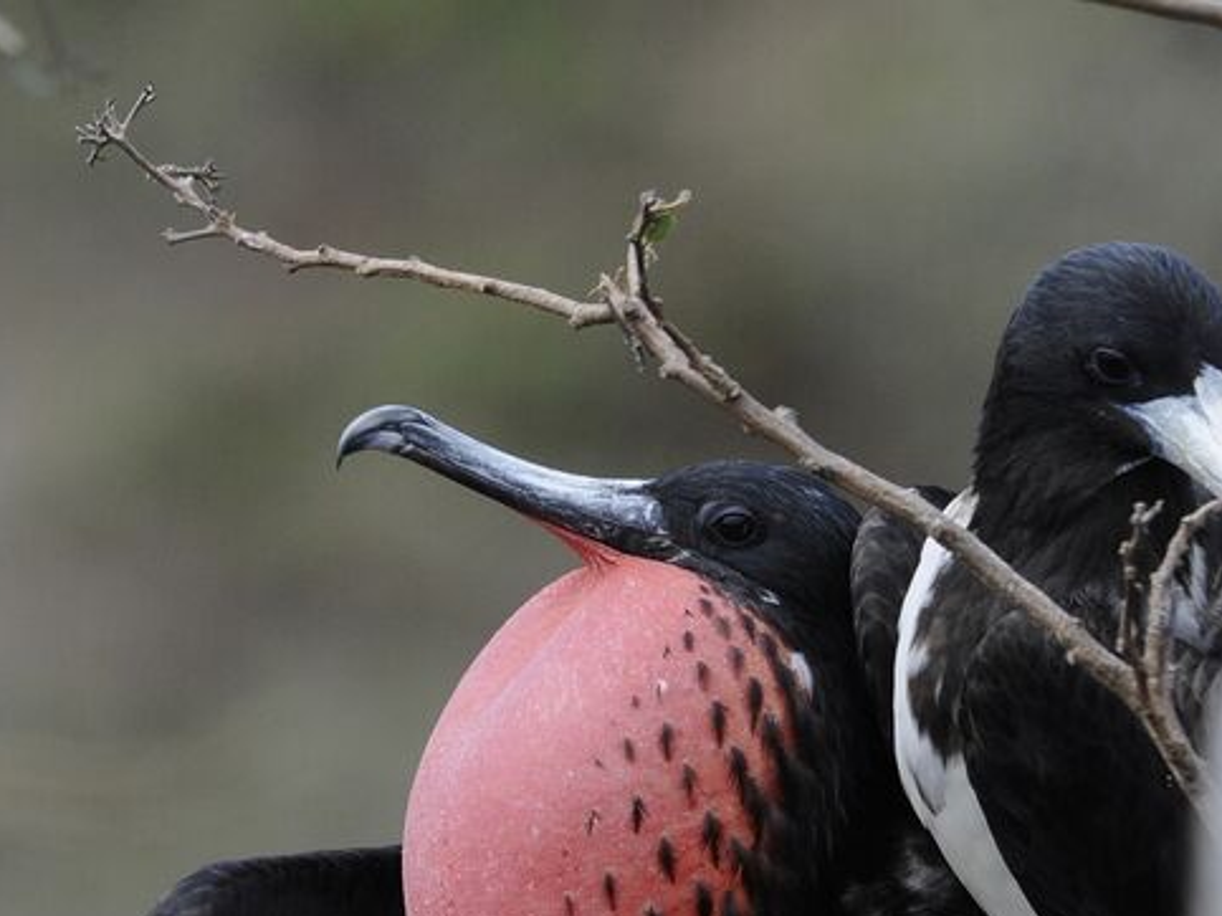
Between pixel (767, 798) and the thorny branch located at (694, 373), which is at greater depth?
(A) pixel (767, 798)
(B) the thorny branch located at (694, 373)

(A) pixel (767, 798)

If you measured straight from the thorny branch located at (694, 373) to pixel (603, 902) with a ruler, what would you get?
(A) 1.18m
(B) 0.62m
(C) 0.33m
(D) 2.25m

(C) 0.33m

From pixel (1185, 459), how far is pixel (1043, 522)?
(A) 0.07m
(B) 0.04m

(A) 0.07m

Range to pixel (603, 902)?
(A) 0.25m
(B) 0.49m
(C) 1.87m
(D) 0.96m

(C) 1.87m

